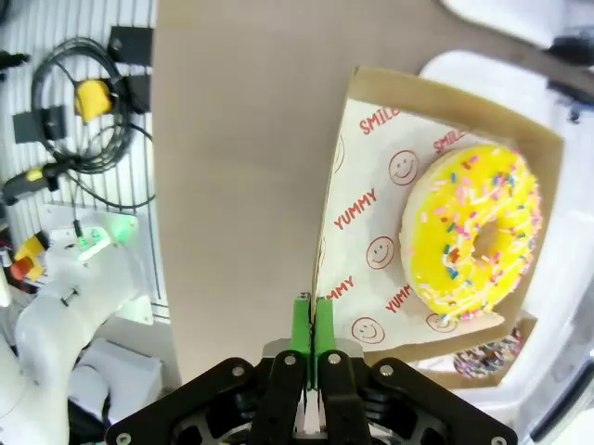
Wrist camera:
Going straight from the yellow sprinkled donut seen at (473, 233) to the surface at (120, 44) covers 51.1 cm.
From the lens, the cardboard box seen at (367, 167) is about 14.1 cm away.
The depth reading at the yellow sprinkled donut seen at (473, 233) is 13.9 cm.
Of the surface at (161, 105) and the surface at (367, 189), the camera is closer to the surface at (367, 189).
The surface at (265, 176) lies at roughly 33.0 cm from the camera.
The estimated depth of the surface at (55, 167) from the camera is 46.4 cm.
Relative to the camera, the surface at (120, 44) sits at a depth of 39.6 cm.
